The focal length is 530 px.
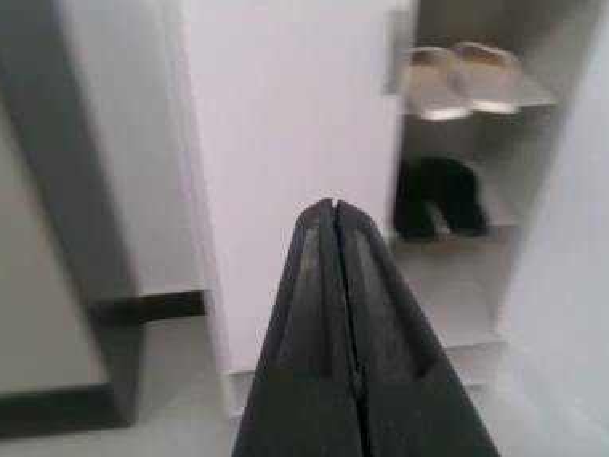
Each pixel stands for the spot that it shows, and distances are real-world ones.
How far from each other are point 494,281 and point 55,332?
0.697 m

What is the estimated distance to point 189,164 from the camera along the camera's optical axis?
0.585m

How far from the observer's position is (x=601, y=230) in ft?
2.118

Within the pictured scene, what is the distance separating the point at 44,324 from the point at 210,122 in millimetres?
388

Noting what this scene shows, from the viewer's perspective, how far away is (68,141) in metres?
0.699

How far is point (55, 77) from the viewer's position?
66.9 cm

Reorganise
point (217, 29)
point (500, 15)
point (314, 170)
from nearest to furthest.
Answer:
point (217, 29), point (314, 170), point (500, 15)

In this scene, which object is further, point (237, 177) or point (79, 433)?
point (79, 433)

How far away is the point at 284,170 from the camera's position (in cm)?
61.7

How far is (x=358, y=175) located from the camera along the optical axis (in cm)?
63.7

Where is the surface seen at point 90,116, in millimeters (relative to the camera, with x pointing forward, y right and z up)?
(811, -337, 176)

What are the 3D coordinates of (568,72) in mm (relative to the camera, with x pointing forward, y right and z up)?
(655, 327, 193)

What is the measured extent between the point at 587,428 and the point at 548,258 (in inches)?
14.90

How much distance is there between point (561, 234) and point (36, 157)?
2.187ft

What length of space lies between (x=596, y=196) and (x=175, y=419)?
746mm

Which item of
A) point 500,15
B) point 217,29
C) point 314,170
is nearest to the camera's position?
point 217,29

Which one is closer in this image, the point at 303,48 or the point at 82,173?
the point at 303,48

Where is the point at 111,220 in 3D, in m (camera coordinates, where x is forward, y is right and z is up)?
(0.884, -0.332, 0.013)

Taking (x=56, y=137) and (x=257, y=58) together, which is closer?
(x=257, y=58)

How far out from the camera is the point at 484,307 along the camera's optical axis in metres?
0.923

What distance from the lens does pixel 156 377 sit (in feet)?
3.203

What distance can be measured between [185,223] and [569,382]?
0.681m

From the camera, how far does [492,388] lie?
95.0 cm
